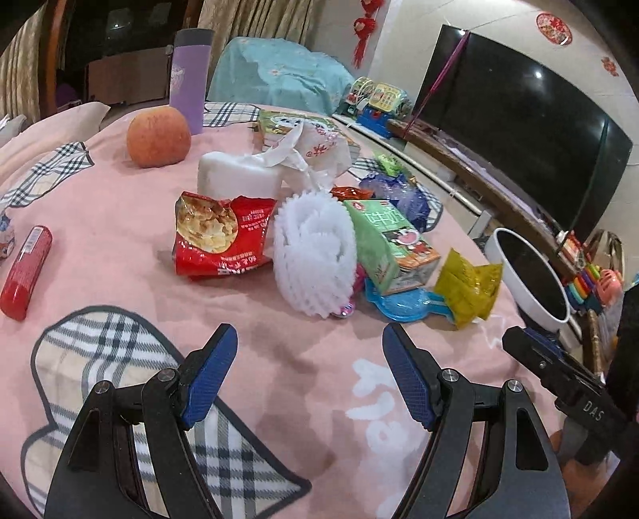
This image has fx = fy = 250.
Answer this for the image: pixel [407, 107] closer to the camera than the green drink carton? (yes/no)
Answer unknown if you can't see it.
no
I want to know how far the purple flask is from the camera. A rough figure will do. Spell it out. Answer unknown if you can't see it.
two hundred seventy millimetres
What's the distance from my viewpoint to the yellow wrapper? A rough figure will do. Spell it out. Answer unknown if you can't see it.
one hundred seventy-one millimetres
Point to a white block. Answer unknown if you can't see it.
[240, 175]
